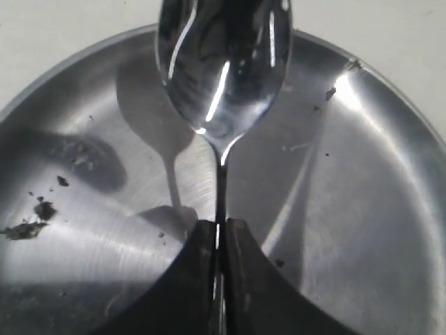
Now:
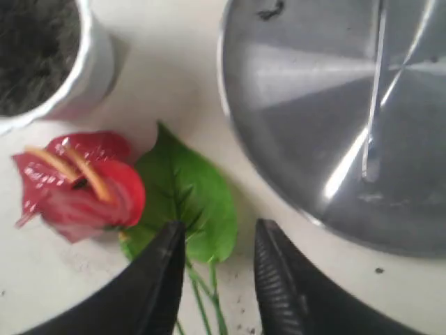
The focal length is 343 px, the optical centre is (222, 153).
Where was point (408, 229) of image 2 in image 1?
out of view
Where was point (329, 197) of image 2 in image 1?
out of view
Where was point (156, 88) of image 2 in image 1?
out of view
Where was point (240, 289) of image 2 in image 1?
out of view
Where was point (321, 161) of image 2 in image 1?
out of view
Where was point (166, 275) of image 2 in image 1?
on the gripper
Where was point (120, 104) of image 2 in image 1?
out of view
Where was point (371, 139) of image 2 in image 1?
out of view
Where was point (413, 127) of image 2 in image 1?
out of view
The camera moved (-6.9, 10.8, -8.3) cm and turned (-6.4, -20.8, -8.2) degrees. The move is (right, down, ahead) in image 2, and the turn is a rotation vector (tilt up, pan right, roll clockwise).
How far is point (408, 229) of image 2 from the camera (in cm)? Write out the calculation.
Same point in image 1: out of view, so can't triangulate
Estimated depth ≈ 22.8 cm
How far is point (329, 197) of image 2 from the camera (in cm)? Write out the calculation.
Same point in image 1: out of view, so can't triangulate
Estimated depth ≈ 23.9 cm
